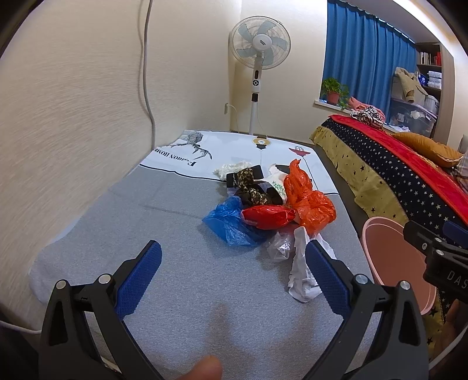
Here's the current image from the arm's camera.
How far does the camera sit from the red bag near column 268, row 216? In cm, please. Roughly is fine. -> ~22 centimetres
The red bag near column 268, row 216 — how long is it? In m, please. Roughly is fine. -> ~0.07 metres
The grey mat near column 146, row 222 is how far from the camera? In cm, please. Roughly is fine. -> ~26 centimetres
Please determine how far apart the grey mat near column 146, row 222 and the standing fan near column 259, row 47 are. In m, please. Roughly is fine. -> ~1.27 metres
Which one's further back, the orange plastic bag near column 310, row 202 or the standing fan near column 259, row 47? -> The standing fan
